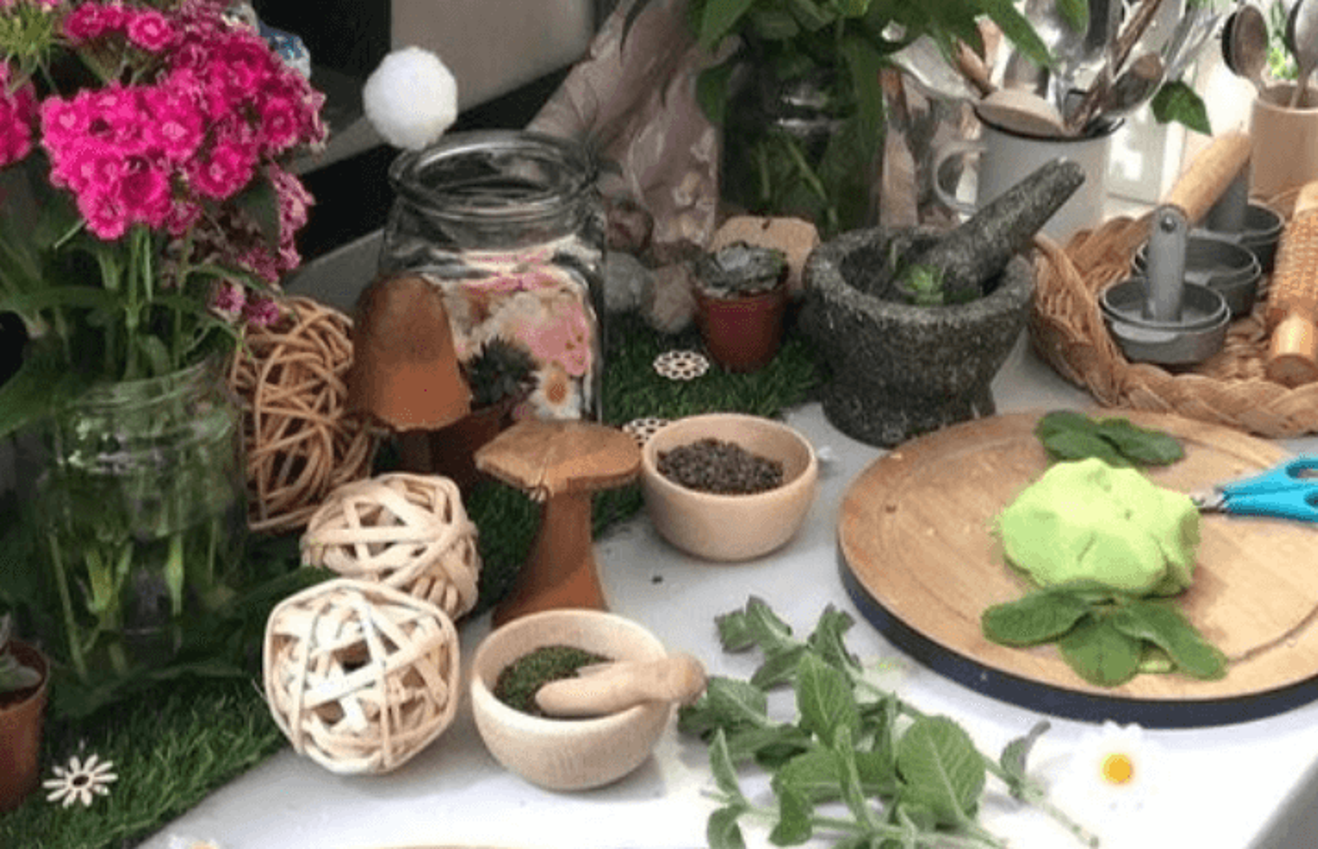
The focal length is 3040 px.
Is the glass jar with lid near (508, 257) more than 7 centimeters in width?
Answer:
Yes
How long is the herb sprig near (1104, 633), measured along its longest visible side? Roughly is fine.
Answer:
13 centimeters
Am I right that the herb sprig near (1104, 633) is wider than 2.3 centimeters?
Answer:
Yes
